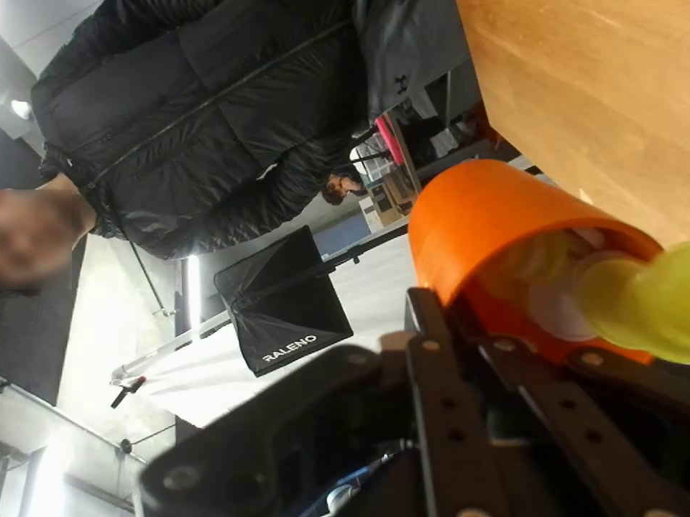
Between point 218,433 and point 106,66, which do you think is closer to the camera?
point 218,433

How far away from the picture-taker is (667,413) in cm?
10.5

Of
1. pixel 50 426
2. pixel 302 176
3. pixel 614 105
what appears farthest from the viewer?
pixel 50 426

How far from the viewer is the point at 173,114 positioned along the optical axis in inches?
39.96

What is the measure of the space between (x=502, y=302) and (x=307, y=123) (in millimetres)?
903

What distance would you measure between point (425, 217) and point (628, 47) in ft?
0.856

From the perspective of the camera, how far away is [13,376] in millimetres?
3002

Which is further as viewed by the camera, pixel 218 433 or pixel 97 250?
pixel 97 250

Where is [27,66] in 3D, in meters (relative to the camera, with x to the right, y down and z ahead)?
(-2.764, -1.676, 4.579)

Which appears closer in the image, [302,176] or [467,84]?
[302,176]

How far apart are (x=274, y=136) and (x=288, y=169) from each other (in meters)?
0.102

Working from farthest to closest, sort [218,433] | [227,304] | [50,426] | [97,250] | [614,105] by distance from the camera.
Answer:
[97,250]
[50,426]
[227,304]
[614,105]
[218,433]

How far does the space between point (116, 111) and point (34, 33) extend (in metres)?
4.364

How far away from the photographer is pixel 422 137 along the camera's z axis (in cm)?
405.1

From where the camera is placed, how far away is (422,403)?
9.7 cm

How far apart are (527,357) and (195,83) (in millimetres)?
1001

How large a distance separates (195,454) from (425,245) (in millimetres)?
115

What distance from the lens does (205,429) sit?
97 mm

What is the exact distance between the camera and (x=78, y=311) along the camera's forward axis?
3797 mm

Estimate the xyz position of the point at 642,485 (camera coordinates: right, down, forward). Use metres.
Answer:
(0.042, 0.032, 0.075)

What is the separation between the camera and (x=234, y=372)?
6.301 feet

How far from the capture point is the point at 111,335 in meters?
4.038

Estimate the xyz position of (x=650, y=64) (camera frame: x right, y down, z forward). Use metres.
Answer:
(0.197, -0.125, 0.343)
